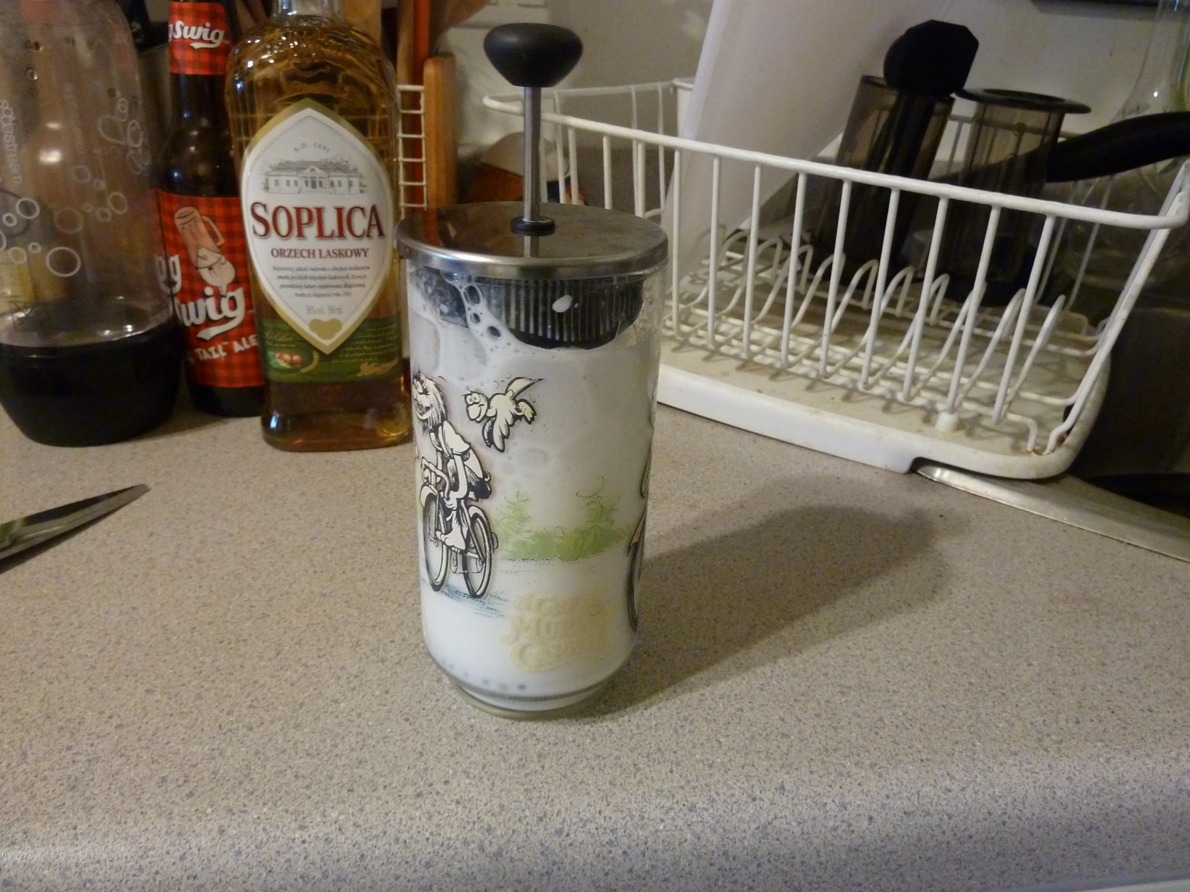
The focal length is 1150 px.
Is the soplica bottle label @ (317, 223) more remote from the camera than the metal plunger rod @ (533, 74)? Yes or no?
yes

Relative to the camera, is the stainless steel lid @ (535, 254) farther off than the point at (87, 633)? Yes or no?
no

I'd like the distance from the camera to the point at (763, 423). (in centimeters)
61.2 cm

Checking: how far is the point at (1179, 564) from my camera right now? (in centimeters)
50.7 cm

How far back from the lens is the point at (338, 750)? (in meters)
0.383 m

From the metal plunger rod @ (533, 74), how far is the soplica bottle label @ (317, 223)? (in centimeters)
22.8 cm

